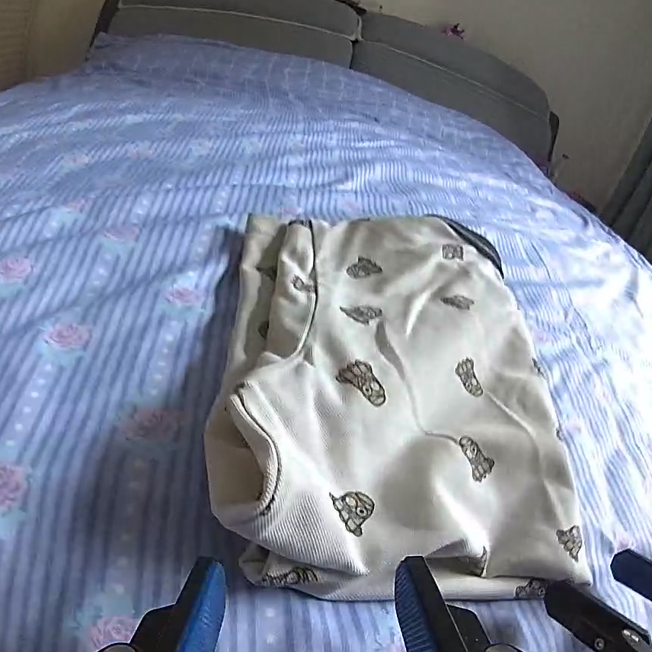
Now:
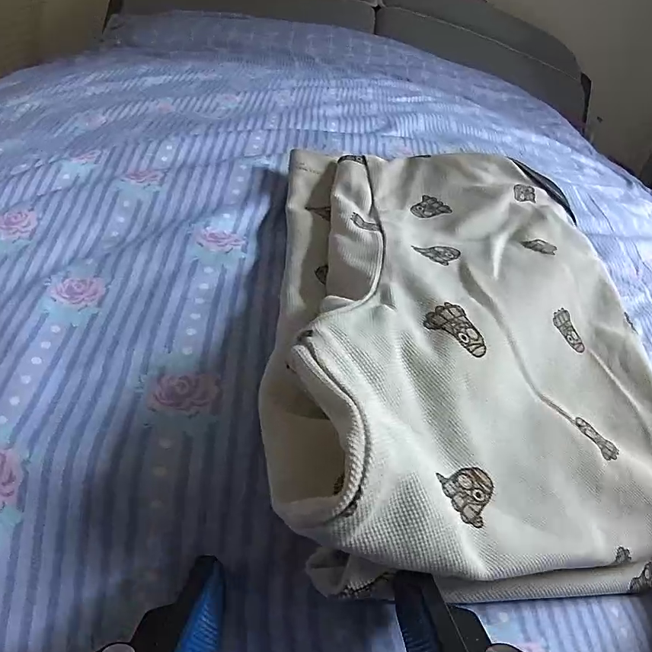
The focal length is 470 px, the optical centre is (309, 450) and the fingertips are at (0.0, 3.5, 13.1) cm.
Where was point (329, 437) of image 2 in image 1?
[251, 462]
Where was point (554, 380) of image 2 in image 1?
[445, 422]
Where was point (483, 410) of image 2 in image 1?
[373, 448]
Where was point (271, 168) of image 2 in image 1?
[231, 228]
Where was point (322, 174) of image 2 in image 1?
[273, 236]
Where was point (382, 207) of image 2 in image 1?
[321, 269]
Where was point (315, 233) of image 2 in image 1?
[262, 293]
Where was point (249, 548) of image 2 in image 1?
[200, 542]
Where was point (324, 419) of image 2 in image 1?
[248, 449]
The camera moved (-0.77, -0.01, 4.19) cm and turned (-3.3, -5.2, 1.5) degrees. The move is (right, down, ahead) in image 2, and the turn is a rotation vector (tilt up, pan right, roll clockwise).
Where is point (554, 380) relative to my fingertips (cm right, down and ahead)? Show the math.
Same point in image 1: (445, 422)
Lens distortion: too large to triangulate
Depth by eye ~ 15.6 cm
Right of the camera ~ 9.1 cm
Down from the camera ~ -2.6 cm
Offset = (right, down, depth) - fingertips = (9.1, -2.6, 15.6) - (0.0, 3.5, 13.1) = (9.1, -6.1, 2.5) cm
Between the fingers? no
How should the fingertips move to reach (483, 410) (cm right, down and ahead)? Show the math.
Same point in image 1: (373, 448)
Lens distortion: too large to triangulate
Depth by eye ~ 13.2 cm
Right of the camera ~ 5.1 cm
Down from the camera ~ -1.2 cm
Offset = (right, down, depth) - fingertips = (5.1, -1.2, 13.2) - (0.0, 3.5, 13.1) = (5.1, -4.7, 0.1) cm
Between the fingers? no
